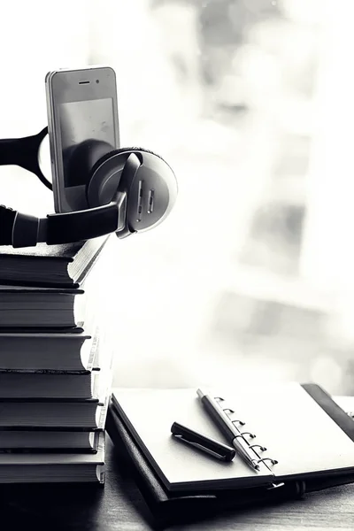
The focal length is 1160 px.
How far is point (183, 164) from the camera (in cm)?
112.2
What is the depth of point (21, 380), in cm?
87.6
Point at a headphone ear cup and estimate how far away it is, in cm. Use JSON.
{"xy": [109, 173], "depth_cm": 93.5}
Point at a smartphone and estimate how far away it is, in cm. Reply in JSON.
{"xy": [79, 129], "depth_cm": 96.7}
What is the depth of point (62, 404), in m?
0.882
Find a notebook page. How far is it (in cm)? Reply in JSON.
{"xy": [173, 452], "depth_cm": 90.3}
